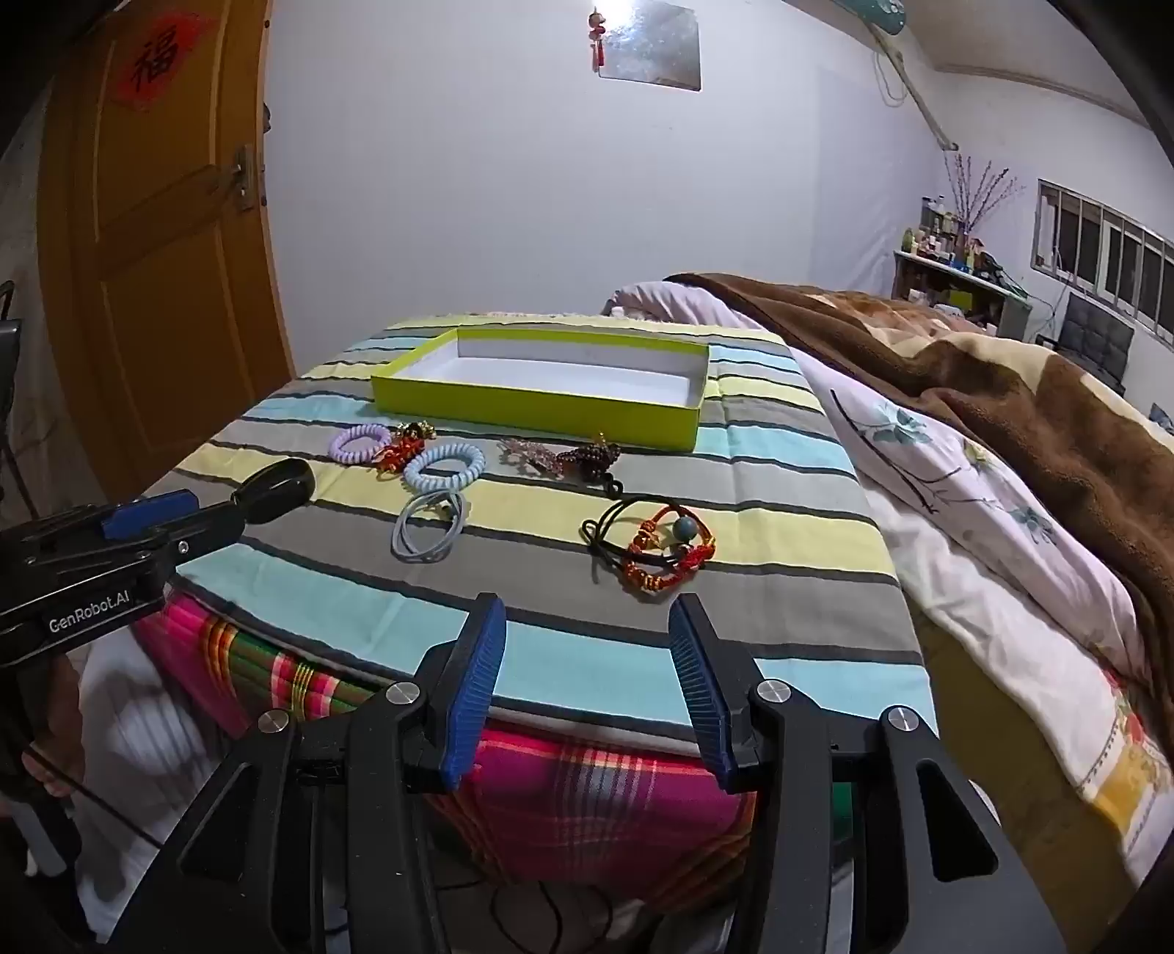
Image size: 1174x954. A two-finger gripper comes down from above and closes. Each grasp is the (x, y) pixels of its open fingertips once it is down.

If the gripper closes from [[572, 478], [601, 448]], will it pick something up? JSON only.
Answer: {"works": true}

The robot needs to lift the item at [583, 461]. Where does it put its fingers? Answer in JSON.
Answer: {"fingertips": [[524, 470], [649, 454]]}

